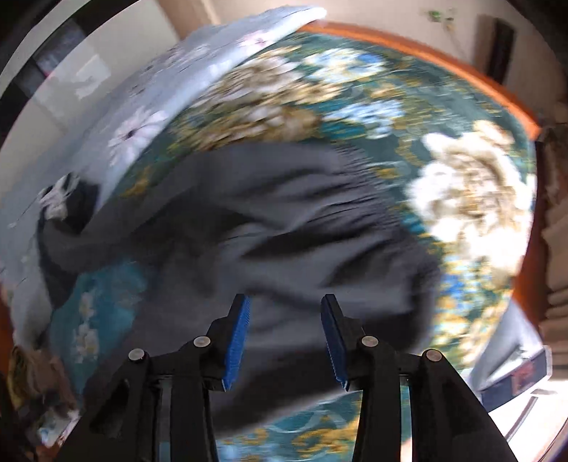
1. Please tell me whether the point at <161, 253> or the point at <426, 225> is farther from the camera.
point at <161, 253>
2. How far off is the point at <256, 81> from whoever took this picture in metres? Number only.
0.445
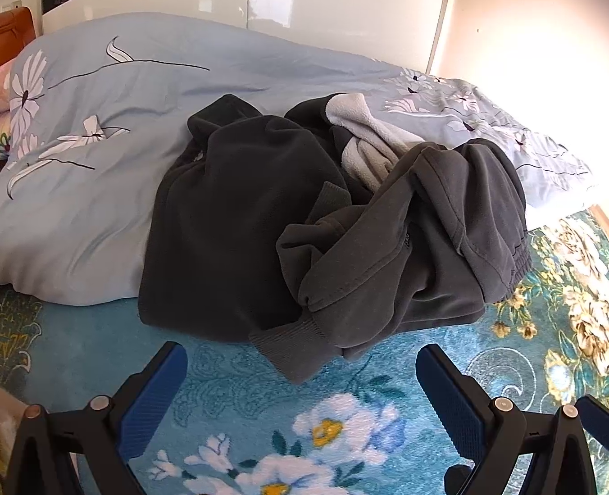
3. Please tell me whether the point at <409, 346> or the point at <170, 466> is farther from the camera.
point at <409, 346>
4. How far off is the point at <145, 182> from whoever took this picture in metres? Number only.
0.268
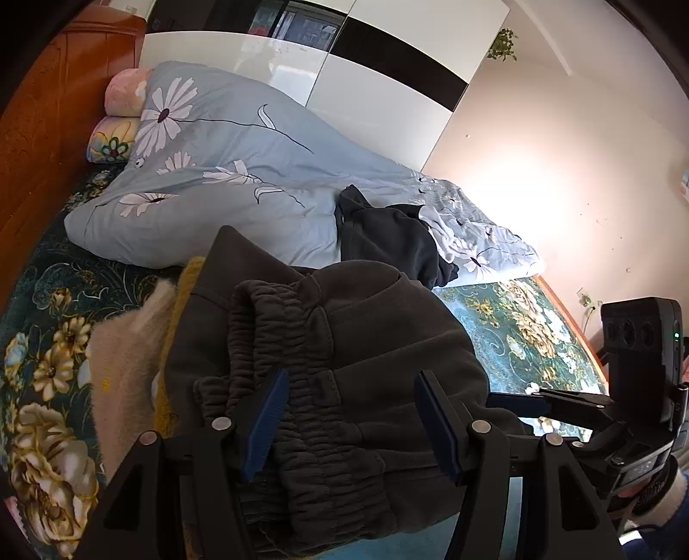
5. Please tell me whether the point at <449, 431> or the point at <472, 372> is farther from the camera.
point at <472, 372>
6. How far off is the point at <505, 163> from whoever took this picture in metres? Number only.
1.536
